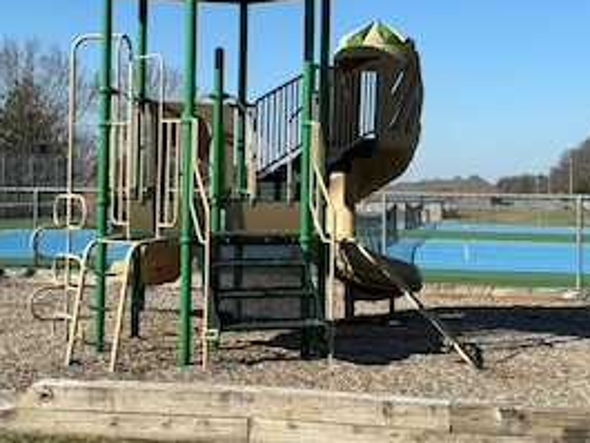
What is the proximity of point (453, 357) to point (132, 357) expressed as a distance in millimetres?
2720

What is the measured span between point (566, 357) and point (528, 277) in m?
10.5

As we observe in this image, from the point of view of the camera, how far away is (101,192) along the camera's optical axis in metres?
7.60

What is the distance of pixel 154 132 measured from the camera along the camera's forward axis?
332 inches

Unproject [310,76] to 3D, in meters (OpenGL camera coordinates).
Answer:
(0.12, 1.20, -7.63)

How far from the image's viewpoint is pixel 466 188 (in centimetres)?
7846

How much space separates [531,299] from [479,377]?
5873 millimetres

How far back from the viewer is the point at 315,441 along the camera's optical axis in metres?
5.13

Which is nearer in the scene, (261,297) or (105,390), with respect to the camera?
(105,390)

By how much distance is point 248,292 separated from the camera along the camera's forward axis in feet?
24.4

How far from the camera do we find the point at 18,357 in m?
7.65

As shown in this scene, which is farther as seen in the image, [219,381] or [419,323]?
[419,323]

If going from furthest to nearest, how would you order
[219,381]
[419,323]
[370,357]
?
[419,323]
[370,357]
[219,381]

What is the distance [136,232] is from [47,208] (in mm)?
34767

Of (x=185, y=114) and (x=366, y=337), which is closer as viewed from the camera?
(x=185, y=114)

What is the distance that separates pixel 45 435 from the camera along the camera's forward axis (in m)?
5.24

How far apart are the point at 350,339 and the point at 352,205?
1291 mm

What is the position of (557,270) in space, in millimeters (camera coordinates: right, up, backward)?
(5775, -1051, -20983)

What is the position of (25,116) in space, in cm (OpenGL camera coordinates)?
(-1459, 567, -4935)

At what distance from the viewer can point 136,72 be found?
8.81 metres

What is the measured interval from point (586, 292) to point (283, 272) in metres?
6.69

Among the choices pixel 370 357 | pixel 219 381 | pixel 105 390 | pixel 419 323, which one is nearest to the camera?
pixel 105 390

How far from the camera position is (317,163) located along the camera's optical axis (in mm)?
7438
